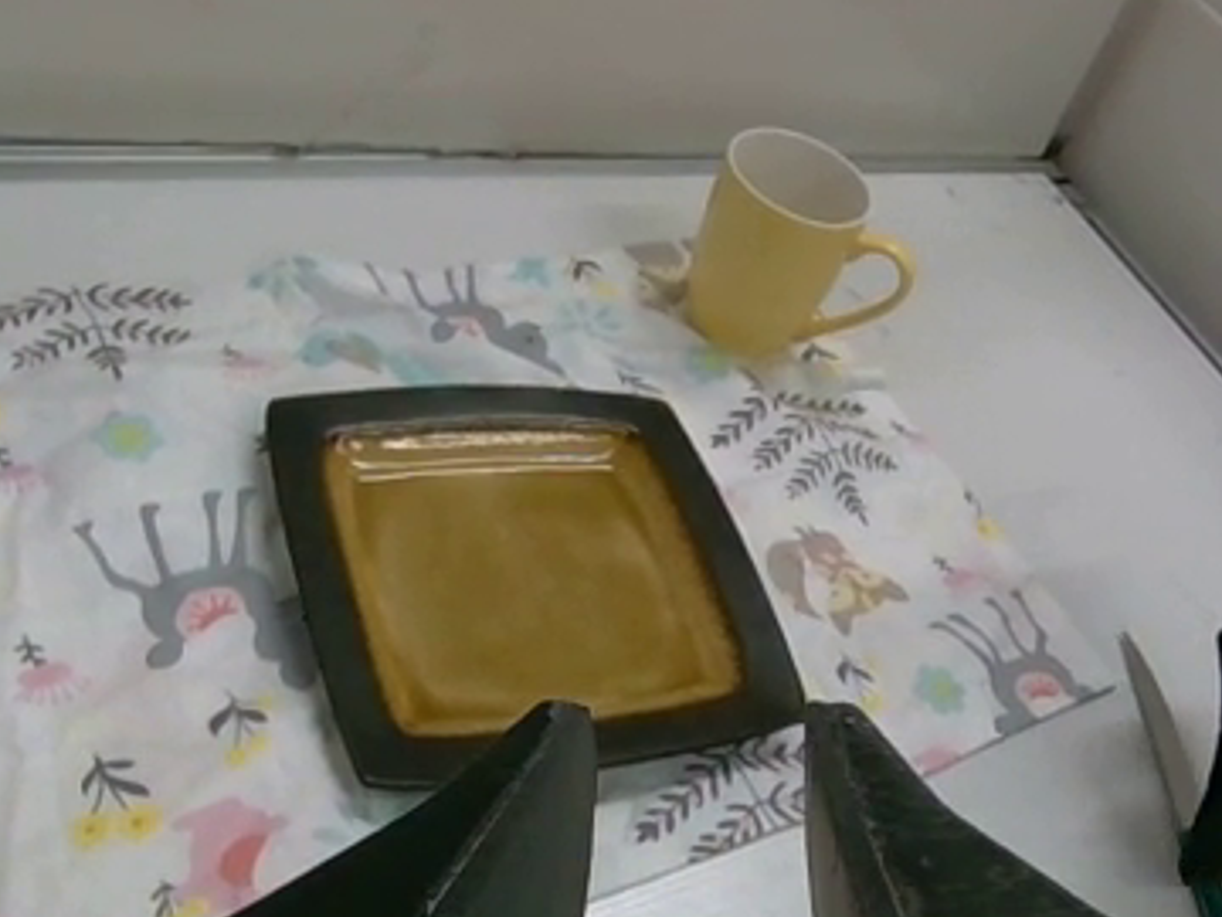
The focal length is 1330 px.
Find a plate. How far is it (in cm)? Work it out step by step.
Pixel: (504, 545)
Opposite edges: (303, 596), (746, 549)
Apparent span = sqrt((746 - 303)^2 + (596 - 549)^2) = 445 px
Real span: about 19.9 cm
Depth = focal length * real span / apparent span = 1330 * 19.9 / 445 = 59.5 cm
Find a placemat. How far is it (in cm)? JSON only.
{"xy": [42, 731], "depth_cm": 45.8}
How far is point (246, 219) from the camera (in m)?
0.661
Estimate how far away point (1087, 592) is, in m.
0.715
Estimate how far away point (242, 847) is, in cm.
45.8
